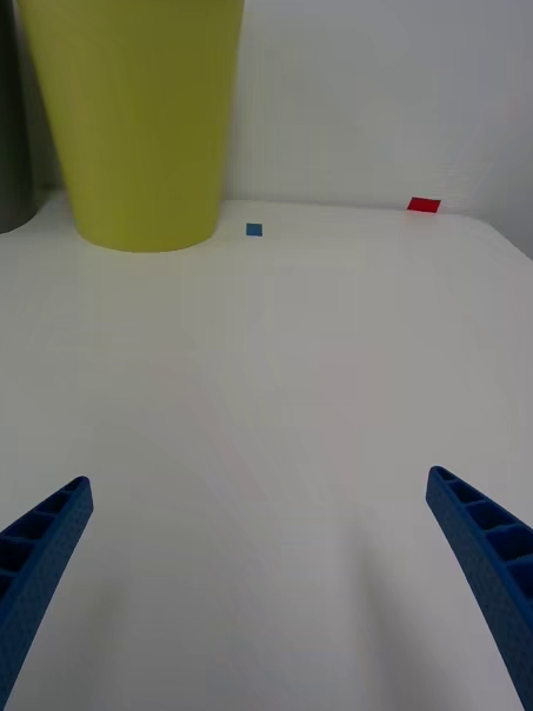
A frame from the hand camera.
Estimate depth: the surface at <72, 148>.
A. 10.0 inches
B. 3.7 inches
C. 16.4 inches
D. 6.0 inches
C. 16.4 inches
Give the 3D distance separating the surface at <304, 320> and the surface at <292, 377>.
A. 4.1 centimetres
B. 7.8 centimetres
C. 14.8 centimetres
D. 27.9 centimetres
B. 7.8 centimetres
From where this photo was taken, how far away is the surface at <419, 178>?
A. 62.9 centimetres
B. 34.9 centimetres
A. 62.9 centimetres
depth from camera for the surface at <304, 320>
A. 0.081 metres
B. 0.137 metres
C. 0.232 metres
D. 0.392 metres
D. 0.392 metres
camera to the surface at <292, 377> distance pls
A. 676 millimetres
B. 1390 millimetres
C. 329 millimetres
C. 329 millimetres
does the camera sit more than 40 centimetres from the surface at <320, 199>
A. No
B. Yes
B. Yes
